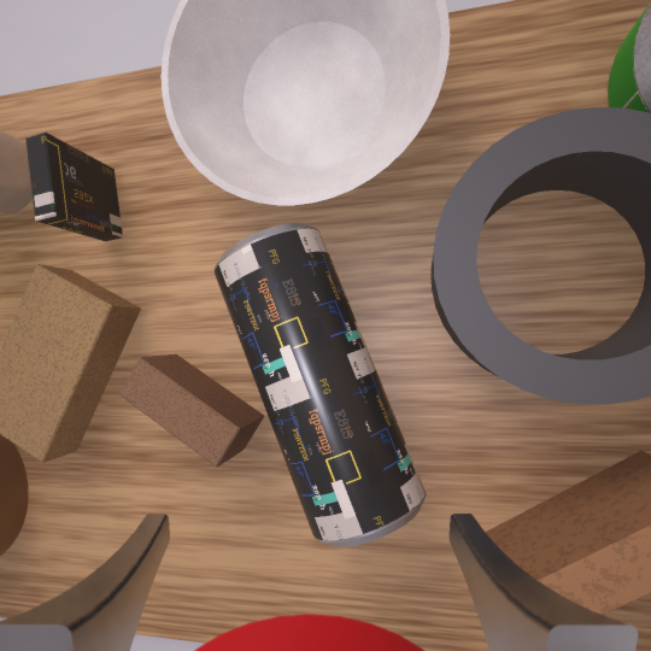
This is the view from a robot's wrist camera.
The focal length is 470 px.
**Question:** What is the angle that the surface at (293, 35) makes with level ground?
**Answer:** 1 degree

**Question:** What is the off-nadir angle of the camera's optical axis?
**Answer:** 11 degrees

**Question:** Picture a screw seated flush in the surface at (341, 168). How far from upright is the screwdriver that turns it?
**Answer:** 51 degrees

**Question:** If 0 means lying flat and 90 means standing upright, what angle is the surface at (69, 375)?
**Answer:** 0 degrees

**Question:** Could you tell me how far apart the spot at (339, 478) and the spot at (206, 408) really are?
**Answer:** 7 cm

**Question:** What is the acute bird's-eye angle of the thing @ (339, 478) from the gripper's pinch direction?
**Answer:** 68 degrees

